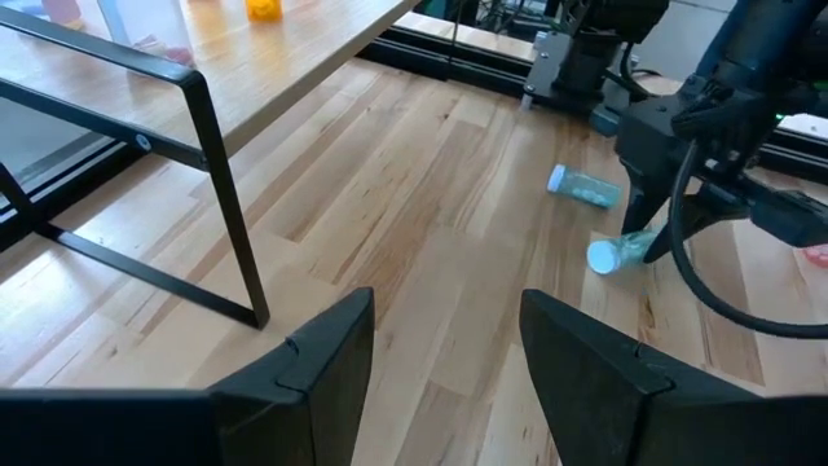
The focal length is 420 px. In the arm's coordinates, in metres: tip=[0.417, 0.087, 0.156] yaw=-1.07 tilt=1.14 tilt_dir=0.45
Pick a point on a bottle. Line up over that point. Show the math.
Bottle: pixel (619, 250)
Where the gripper would land: below the picture
Gap right in the picture ≈ 0.169 m
Gap up in the picture ≈ 0.170 m
Picture right, in the arm's axes = (cos(yaw), sin(yaw)) = (cos(-1.07), sin(-1.07)) = (0.480, -0.877)
Picture up, in the arm's axes = (-sin(yaw), cos(yaw)) = (0.877, 0.480)
Move = gap right · picture right + gap up · picture up = 0.169 · (0.480, -0.877) + 0.170 · (0.877, 0.480) = (0.230, -0.067) m
Goal = tip + move = (0.417, 0.087) + (0.230, -0.067) = (0.647, 0.020) m
Length of the move = √(0.230² + (-0.067)²) = 0.240 m
Lined up before the move (within 0.02 m)? 0.240 ≥ 0.02, so no
